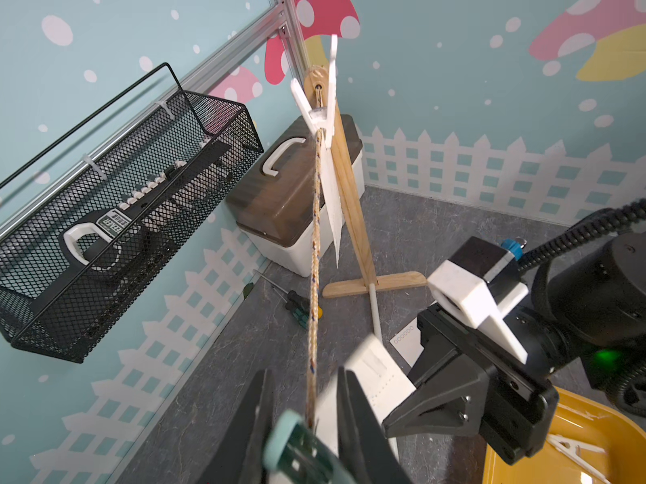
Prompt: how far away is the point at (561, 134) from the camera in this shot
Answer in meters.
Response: around 0.510 meters

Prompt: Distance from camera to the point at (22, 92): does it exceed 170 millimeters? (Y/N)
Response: Y

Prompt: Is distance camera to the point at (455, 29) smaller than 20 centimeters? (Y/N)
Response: N

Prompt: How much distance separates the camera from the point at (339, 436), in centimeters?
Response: around 9.0 centimeters

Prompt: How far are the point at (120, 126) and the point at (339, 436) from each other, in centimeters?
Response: around 51.3 centimeters

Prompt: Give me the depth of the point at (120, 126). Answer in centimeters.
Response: around 40.7 centimeters

